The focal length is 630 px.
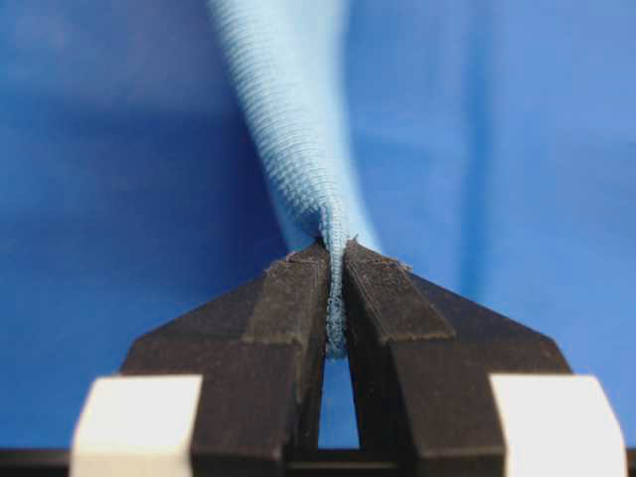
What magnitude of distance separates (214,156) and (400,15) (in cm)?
11.7

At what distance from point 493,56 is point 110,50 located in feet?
0.606

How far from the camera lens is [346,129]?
29.8cm

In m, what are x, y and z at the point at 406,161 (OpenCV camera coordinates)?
(0.047, -0.035, 0.298)

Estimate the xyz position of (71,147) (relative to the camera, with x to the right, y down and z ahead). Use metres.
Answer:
(-0.106, -0.039, 0.283)

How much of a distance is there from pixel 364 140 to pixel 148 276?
0.117 meters

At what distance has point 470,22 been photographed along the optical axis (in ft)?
1.035

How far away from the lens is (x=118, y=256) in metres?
0.276

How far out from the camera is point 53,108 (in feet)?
0.936

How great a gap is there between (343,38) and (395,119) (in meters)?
0.047

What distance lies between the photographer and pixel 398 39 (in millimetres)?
310

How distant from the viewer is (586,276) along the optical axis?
29.7cm

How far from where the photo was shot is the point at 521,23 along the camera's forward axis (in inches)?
12.53

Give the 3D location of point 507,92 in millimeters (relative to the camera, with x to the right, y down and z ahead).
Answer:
(99, -70, 310)

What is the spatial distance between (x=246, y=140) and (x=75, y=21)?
0.098 metres

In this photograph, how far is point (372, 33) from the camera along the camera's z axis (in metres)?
0.309

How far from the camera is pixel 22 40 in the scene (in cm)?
28.9
